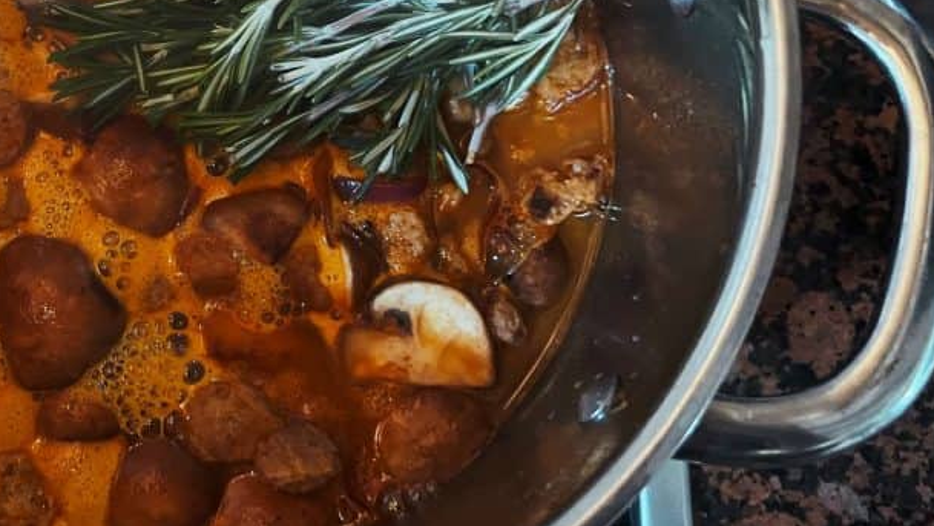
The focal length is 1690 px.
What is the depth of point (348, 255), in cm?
35.5
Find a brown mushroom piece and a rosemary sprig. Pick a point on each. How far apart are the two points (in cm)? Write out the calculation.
Brown mushroom piece: pixel (51, 312), depth ≈ 34.2 cm
Rosemary sprig: pixel (332, 19), depth ≈ 34.9 cm
Difference across the image ≈ 8.3 cm
Depth difference = 34.9 − 34.2 = 0.7 cm
Straight-line distance = √(difference across the image² + depth difference²) = √(8.3² + 0.7²) = 8.3 cm
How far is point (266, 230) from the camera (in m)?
0.349
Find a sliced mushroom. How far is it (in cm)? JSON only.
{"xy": [419, 338], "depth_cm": 35.1}
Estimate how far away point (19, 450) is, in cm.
34.8
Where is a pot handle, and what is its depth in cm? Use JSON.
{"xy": [913, 253], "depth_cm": 29.1}
